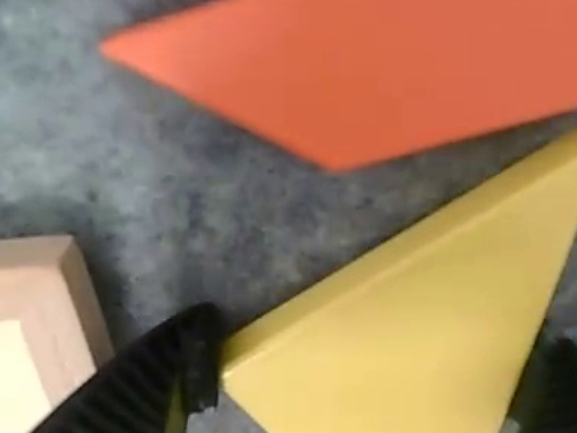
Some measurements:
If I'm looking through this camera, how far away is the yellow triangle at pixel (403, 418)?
11.8 centimeters
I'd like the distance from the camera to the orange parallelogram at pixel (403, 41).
8.4 centimeters
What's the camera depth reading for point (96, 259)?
11.2 centimeters
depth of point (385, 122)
8.9 centimeters
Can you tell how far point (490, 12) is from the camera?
8.2 centimeters
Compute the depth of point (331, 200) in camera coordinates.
10.5 centimeters
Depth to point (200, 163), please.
10.3 centimeters
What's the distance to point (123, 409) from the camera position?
9.4 centimeters
